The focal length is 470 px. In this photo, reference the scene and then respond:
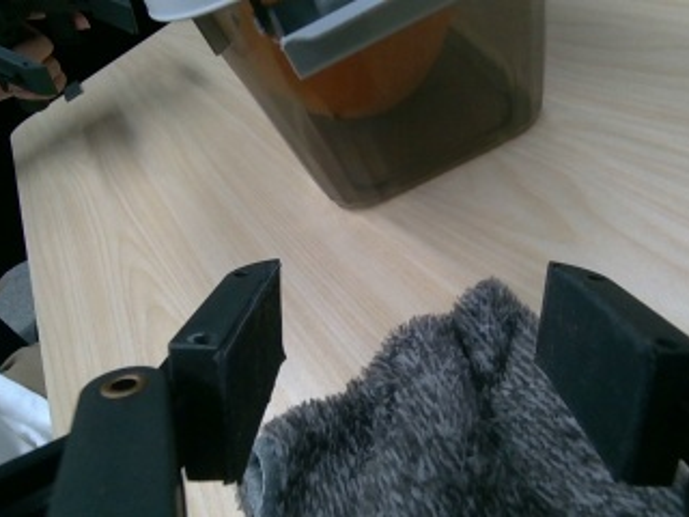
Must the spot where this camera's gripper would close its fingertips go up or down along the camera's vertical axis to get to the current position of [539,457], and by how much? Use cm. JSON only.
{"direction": "down", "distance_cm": 4.6}

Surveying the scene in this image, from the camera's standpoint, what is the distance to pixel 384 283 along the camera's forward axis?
0.21m

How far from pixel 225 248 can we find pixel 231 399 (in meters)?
0.21

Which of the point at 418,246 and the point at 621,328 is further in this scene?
the point at 418,246

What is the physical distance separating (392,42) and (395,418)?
0.447 ft

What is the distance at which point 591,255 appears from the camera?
0.18 meters

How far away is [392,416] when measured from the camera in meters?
0.14

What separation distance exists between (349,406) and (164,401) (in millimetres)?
97

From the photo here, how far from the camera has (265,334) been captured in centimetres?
9.0

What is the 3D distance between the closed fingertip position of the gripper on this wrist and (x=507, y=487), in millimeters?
61

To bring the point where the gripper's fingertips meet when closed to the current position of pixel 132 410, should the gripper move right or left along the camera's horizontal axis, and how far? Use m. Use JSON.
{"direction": "left", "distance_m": 0.041}

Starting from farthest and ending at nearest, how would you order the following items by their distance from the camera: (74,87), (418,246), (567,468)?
(74,87), (418,246), (567,468)

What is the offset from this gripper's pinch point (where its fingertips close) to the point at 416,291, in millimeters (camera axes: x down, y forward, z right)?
(8, 93, 18)

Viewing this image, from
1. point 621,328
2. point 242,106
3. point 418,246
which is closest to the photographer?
point 621,328

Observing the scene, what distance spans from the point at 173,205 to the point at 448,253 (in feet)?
0.67

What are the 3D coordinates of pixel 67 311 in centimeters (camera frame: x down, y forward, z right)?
(3.3, 29.8, -17.2)

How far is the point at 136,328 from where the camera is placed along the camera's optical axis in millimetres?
262

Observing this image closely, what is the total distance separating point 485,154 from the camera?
0.24m

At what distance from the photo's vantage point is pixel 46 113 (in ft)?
1.84

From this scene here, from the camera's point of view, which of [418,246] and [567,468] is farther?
[418,246]

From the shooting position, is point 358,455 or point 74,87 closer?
point 358,455

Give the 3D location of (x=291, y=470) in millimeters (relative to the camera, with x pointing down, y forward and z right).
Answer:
(63, 139, -15)

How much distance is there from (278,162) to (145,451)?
0.884 ft

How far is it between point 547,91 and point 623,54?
44 mm

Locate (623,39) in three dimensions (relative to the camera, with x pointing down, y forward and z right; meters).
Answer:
(-0.122, 0.253, 0.156)

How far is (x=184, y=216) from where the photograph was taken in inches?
12.32

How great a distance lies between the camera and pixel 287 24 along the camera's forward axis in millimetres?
158
